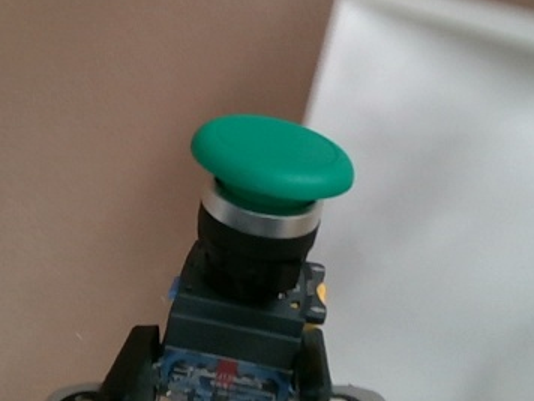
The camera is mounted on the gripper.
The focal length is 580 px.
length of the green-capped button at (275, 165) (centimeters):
3.7
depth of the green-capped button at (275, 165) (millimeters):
128
